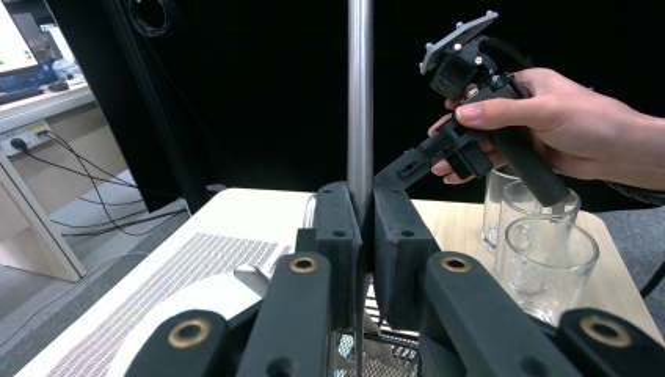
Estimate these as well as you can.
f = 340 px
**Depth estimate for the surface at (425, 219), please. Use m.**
About 0.48 m.

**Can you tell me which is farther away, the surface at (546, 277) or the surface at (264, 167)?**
The surface at (264, 167).

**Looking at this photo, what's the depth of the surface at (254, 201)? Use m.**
About 0.60 m.

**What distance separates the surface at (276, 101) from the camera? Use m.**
About 1.26 m.

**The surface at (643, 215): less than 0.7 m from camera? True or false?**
False.

